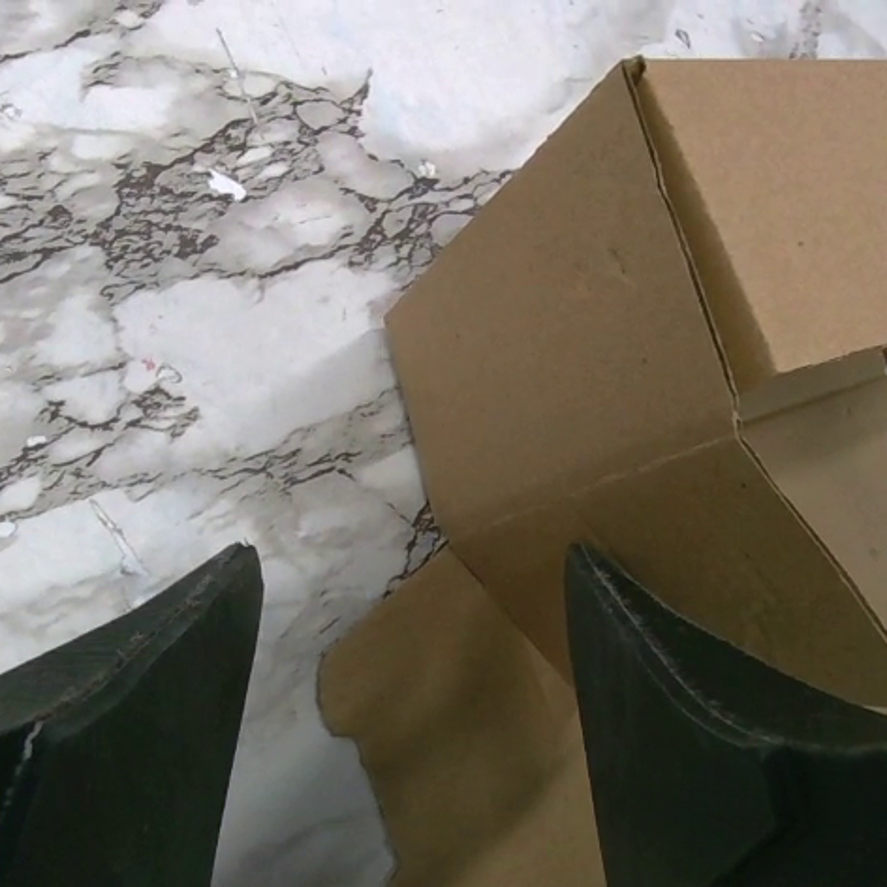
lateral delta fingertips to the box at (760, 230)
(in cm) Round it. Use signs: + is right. 5
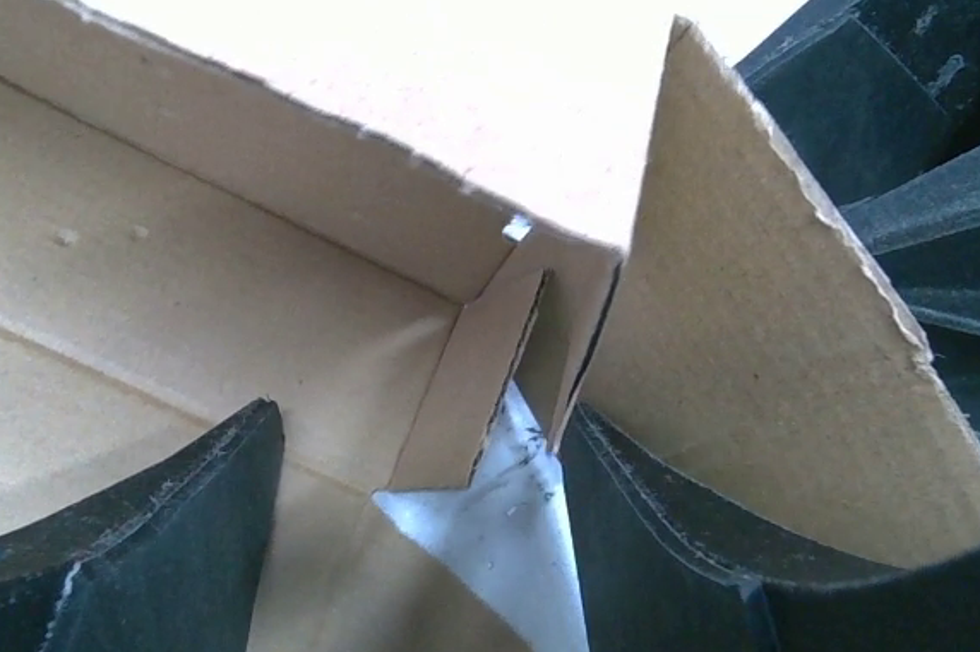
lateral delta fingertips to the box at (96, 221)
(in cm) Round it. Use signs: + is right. -7
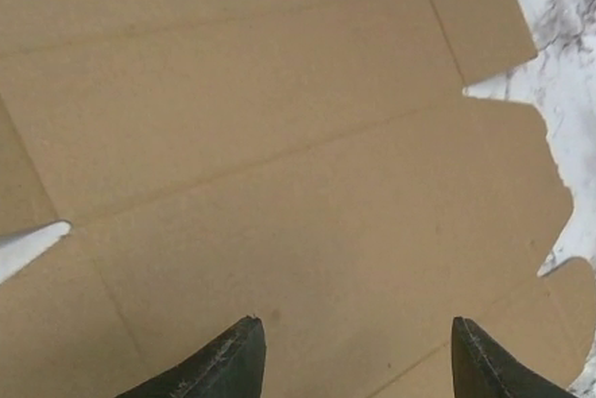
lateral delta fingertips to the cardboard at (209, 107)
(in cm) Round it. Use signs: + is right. -5
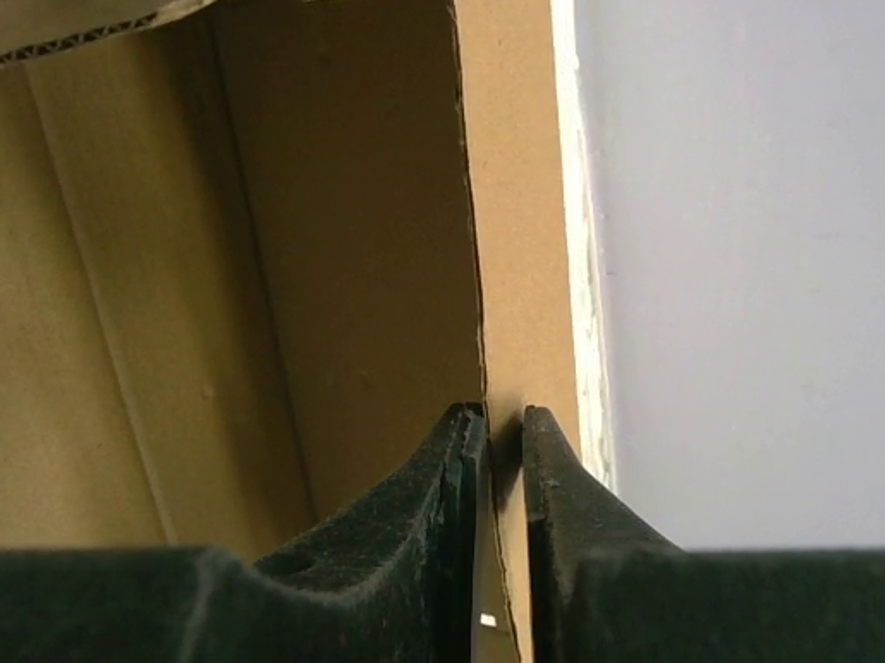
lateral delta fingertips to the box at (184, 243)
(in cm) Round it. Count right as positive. -8
